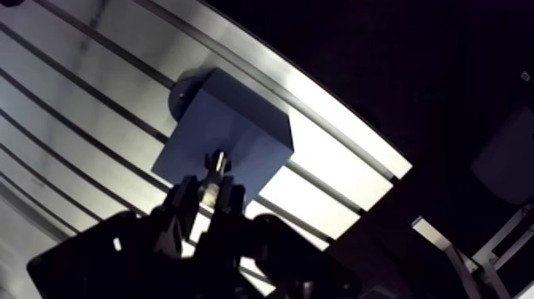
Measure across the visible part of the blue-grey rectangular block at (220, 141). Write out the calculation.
Physical span ≈ 7.3 cm
Endpoints: (182, 117), (273, 175)
Apparent span = √((273 − 182)² + (175 − 117)²) = 108 px
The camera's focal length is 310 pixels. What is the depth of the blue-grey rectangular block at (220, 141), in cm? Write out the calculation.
Depth = focal length × physical span / apparent span = 310 × 7.3 / 108 = 21.0 cm
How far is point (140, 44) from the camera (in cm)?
23.4
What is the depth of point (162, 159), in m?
0.21
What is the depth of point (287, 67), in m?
0.24
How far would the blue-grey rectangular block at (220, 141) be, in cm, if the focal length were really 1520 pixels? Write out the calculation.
Depth = focal length × physical span / apparent span = 1520 × 7.3 / 108 = 102.7 cm
